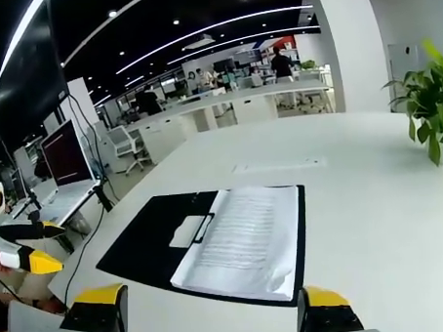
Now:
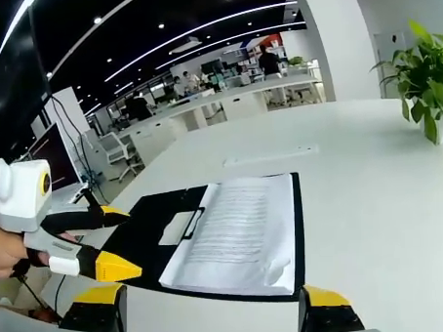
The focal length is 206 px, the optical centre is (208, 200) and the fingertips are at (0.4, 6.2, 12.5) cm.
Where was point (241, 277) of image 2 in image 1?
[247, 282]
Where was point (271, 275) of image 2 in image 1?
[274, 282]
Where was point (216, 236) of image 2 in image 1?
[224, 243]
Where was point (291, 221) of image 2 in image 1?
[294, 232]
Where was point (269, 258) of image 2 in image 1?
[273, 266]
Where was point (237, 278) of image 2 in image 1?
[243, 283]
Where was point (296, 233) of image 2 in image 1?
[298, 243]
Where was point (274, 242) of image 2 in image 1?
[278, 252]
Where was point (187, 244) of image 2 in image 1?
[197, 248]
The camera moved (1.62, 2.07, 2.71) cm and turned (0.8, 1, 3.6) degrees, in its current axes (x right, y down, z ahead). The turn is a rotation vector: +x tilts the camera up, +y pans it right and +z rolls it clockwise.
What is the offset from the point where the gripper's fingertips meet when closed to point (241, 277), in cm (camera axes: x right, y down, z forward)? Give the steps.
In image 1: (247, 282)
Lens distortion: small
Corrected for the turn = (247, 282) rotated by (-0.8, -1, -3.6) degrees = (249, 283)
Shift in x = 249 - 241 = 8 px, too small to triangulate
Depth ~ 27.6 cm
Right of the camera ~ 4.7 cm
Down from the camera ~ 10.9 cm
Offset = (right, down, depth) - fingertips = (4.7, 10.9, 27.6) - (0.4, 6.2, 12.5) = (4.3, 4.7, 15.1) cm
If I closed now, would that point be between the fingertips? no
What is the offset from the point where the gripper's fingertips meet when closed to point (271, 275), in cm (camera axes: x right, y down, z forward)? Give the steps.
In image 1: (274, 282)
Lens distortion: too large to triangulate
Depth ~ 25.7 cm
Right of the camera ~ 8.6 cm
Down from the camera ~ 10.1 cm
Offset = (right, down, depth) - fingertips = (8.6, 10.1, 25.7) - (0.4, 6.2, 12.5) = (8.2, 3.9, 13.2) cm
If I closed now, would that point be between the fingertips? no
